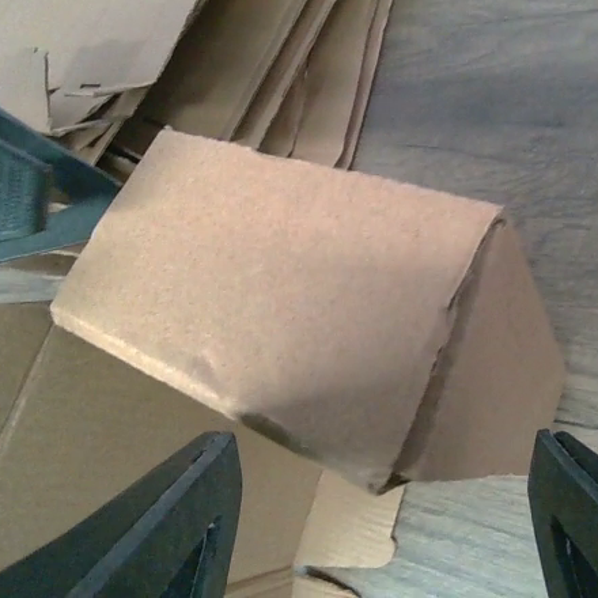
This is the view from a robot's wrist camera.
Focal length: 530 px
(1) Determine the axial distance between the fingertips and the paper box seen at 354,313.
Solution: 11 millimetres.
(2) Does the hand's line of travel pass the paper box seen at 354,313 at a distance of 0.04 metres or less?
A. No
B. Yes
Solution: B
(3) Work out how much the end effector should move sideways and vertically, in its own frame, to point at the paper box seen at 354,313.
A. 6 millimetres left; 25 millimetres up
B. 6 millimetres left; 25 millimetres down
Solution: A
